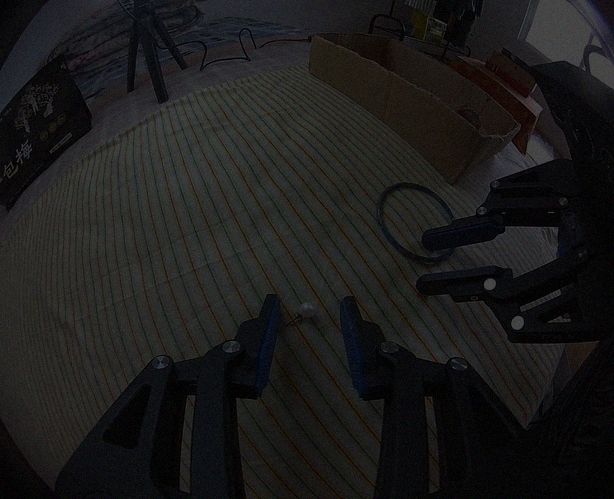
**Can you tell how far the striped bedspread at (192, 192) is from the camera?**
152mm

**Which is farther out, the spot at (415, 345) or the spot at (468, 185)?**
the spot at (468, 185)

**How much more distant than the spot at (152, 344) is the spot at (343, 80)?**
122mm

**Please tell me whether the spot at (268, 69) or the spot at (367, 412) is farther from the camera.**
the spot at (268, 69)

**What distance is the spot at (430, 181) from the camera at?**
182mm

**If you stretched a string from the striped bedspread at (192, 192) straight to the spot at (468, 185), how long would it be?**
243mm

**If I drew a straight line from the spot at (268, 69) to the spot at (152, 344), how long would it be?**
358mm

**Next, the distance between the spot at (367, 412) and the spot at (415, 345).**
47mm

